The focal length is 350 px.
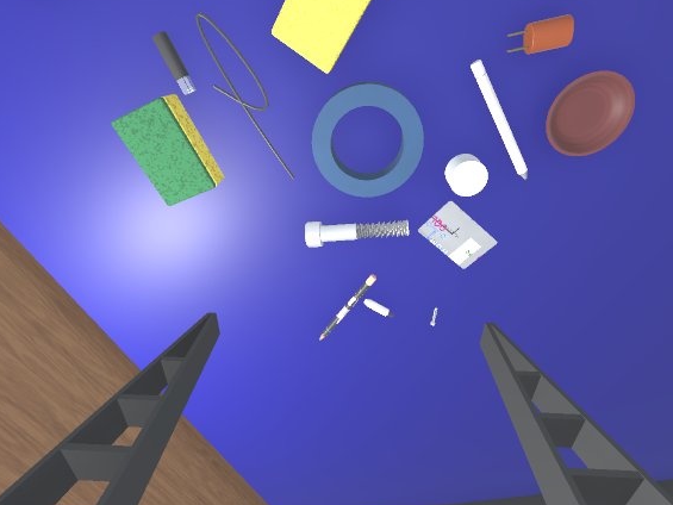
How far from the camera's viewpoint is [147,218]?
0.458 m

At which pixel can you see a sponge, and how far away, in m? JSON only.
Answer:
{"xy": [326, 8], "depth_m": 0.303}

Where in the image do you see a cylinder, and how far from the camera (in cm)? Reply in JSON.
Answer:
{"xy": [466, 174], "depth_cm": 37.0}

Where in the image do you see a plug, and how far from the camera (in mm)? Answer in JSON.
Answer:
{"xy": [547, 35], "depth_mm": 305}

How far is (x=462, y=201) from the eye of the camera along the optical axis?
41.4 centimetres

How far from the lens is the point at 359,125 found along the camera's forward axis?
0.378 meters

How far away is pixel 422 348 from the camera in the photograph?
539mm

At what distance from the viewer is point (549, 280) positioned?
46.0 centimetres

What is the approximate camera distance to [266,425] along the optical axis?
67.1 centimetres

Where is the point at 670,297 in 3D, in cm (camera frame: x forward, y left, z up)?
(45.9, -43.5, -5.8)

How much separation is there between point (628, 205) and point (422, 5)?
31.7 cm

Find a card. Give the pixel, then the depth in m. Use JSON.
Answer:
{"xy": [456, 235], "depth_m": 0.436}

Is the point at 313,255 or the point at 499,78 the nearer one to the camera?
the point at 499,78

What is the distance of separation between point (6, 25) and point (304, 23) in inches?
12.04

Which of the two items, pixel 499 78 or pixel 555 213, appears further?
pixel 555 213

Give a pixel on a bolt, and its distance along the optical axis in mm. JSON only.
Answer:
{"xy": [350, 231], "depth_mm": 418}

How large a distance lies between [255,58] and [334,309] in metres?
0.327

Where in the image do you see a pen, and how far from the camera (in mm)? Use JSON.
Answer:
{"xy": [499, 117], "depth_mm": 354}

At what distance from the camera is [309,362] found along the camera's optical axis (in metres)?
0.574

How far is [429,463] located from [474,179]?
1.933 feet

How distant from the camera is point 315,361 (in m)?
0.571

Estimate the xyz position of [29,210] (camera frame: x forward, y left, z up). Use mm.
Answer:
(464, 400, 55)
